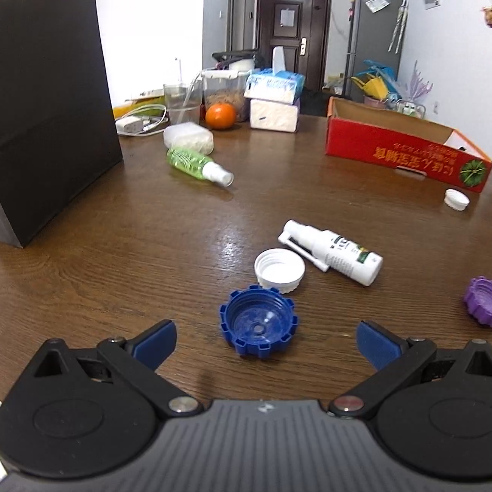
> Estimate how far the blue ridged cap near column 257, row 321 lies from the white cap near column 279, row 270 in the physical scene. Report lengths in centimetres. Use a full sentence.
The actual distance between the white cap near column 279, row 270 and the blue ridged cap near column 257, row 321 is close to 5.0 centimetres.
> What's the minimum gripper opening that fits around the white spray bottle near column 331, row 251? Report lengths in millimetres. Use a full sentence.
Edge to edge, the white spray bottle near column 331, row 251 spans 35 millimetres.
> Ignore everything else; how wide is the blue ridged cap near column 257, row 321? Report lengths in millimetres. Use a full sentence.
The width of the blue ridged cap near column 257, row 321 is 52 millimetres.
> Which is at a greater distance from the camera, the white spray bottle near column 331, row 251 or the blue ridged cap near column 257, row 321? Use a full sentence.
Between the white spray bottle near column 331, row 251 and the blue ridged cap near column 257, row 321, the more distant from the lens is the white spray bottle.
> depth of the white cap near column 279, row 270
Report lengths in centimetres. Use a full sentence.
Looking through the camera, the white cap near column 279, row 270 is about 23.4 centimetres away.
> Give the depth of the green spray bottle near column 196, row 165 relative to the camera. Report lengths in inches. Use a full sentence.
The estimated depth of the green spray bottle near column 196, row 165 from the camera is 14.1 inches.
